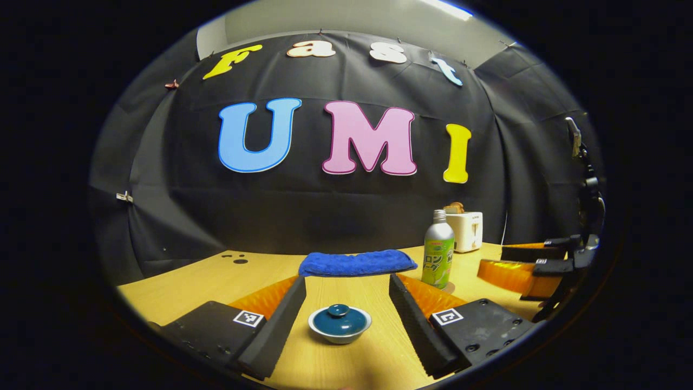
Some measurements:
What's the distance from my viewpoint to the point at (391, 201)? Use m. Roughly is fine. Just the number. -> 0.66
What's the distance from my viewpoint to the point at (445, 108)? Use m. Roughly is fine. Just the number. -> 0.65
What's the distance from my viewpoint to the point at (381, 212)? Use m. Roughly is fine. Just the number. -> 0.66
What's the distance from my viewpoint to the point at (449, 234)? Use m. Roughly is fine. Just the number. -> 0.27
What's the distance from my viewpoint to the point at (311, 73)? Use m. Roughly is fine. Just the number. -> 0.57
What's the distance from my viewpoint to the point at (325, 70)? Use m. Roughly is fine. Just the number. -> 0.58
